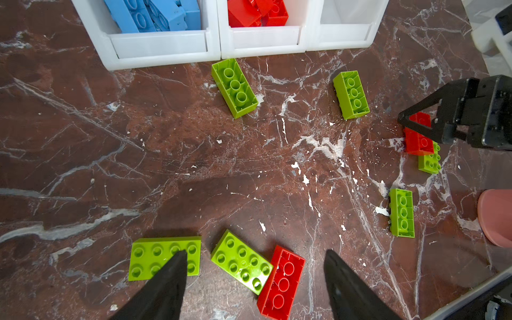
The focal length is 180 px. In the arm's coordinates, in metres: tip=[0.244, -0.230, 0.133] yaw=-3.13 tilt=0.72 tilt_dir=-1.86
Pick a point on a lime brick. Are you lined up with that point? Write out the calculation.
Lime brick: pixel (237, 259)
Spot straight below the gripper: (227, 230)
Gap right in the picture ≈ 0.011 m
Gap up in the picture ≈ -0.027 m
Picture right, in the arm's axes = (cos(yaw), sin(yaw)) = (cos(-3.13), sin(-3.13)) = (-1.000, -0.012)
Picture up, in the arm's axes = (-sin(yaw), cos(yaw)) = (0.012, -1.000)
Move = gap right × picture right + gap up × picture up = 0.011 × (-1.000, -0.012) + (-0.027) × (0.012, -1.000) = (-0.011, 0.027) m
Goal = tip + move = (0.244, -0.230) + (-0.011, 0.027) = (0.233, -0.203) m
Distance to move = √((-0.011)² + 0.027²) = 0.029 m
Lined up (within 0.02 m)? 0.029 ≥ 0.02, so no
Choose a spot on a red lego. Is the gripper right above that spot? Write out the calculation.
Red lego: pixel (276, 298)
Spot straight below the gripper: (227, 230)
Gap right in the picture ≈ 0.055 m
Gap up in the picture ≈ -0.068 m
Picture right, in the arm's axes = (cos(yaw), sin(yaw)) = (cos(-3.13), sin(-3.13)) = (-1.000, -0.012)
Picture up, in the arm's axes = (-sin(yaw), cos(yaw)) = (0.012, -1.000)
Move = gap right × picture right + gap up × picture up = 0.055 × (-1.000, -0.012) + (-0.068) × (0.012, -1.000) = (-0.056, 0.067) m
Goal = tip + move = (0.244, -0.230) + (-0.056, 0.067) = (0.188, -0.163) m
Distance to move = √((-0.056)² + 0.067²) = 0.087 m
Lined up (within 0.02 m)? 0.087 ≥ 0.02, so no
